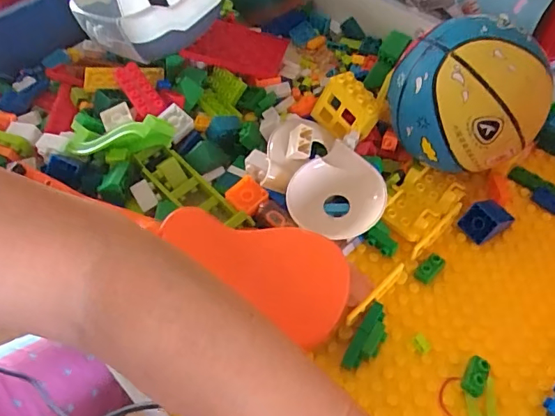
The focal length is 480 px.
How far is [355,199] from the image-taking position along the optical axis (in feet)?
1.55

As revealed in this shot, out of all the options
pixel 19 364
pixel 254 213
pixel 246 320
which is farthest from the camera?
pixel 19 364

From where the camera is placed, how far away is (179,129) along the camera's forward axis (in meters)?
0.54

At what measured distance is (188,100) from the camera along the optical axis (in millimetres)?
591

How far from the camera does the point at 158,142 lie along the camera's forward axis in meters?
0.51

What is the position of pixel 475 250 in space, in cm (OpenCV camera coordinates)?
(19.7, 4.2, 47.3)

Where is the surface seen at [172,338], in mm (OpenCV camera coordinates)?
(-48, 59, 216)

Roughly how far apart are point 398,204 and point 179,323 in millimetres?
316

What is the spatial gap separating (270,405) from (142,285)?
0.08m

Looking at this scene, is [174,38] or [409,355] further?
[174,38]

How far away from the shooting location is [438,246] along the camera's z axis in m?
0.47

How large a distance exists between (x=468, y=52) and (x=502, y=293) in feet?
0.72

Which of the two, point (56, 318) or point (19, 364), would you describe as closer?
point (56, 318)

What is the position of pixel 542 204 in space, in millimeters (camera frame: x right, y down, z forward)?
(279, -4, 501)

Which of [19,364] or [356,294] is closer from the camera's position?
[356,294]

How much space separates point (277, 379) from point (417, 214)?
0.29 meters

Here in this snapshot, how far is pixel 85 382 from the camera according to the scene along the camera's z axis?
0.57m

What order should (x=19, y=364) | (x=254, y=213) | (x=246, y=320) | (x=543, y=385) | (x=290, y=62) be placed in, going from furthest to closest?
1. (x=290, y=62)
2. (x=19, y=364)
3. (x=254, y=213)
4. (x=543, y=385)
5. (x=246, y=320)

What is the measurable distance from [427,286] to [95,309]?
32.2 cm

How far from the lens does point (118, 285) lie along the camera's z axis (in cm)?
22.1

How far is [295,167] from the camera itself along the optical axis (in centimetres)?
48.2

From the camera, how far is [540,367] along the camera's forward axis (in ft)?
1.31

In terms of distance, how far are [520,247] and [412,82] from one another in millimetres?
196
